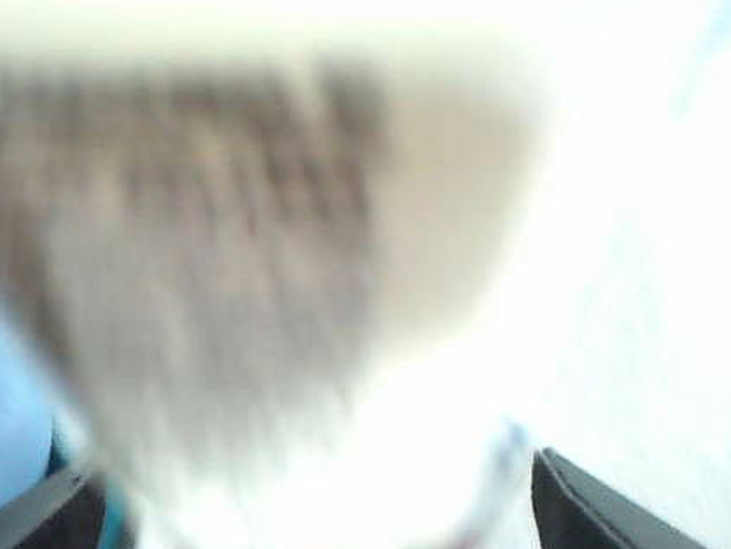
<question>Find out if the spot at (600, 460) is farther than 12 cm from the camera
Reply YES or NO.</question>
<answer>YES</answer>
